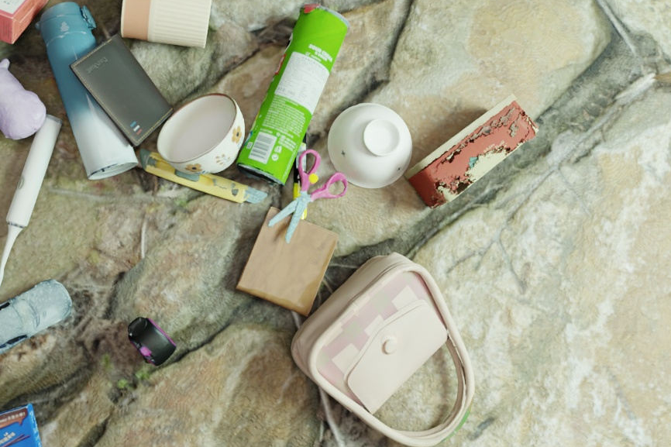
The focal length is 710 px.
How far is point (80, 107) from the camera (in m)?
0.851
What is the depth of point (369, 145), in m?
0.905
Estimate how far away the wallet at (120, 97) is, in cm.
87.7
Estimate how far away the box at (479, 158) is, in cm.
94.1
